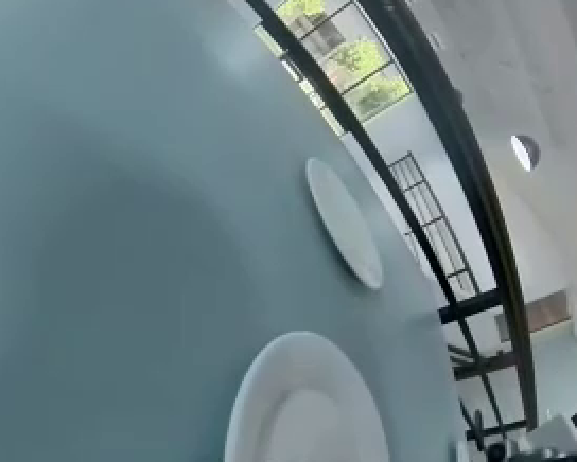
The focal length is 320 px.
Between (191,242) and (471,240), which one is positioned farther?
(471,240)

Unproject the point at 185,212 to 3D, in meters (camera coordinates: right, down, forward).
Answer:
(-0.050, -0.010, 0.156)

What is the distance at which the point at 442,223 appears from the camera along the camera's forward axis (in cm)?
607.8

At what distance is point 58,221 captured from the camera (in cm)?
9.6

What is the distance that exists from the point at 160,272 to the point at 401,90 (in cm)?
842.7

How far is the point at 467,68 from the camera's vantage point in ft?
18.932

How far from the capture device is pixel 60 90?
4.94 inches

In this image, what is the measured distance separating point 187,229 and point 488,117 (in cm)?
766.8

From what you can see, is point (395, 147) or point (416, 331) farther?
point (395, 147)

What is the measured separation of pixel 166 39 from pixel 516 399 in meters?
6.494

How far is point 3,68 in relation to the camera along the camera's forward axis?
0.104 meters

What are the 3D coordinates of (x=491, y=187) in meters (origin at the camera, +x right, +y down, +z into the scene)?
(0.541, -0.134, 0.833)

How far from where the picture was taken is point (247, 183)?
0.225m

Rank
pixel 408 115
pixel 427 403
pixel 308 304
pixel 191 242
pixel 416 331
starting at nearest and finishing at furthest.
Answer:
pixel 191 242 < pixel 308 304 < pixel 427 403 < pixel 416 331 < pixel 408 115

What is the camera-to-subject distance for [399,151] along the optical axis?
26.836ft

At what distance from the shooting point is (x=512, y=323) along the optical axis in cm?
111.4

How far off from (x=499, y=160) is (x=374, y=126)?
2.959 metres

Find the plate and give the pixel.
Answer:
(308,429)
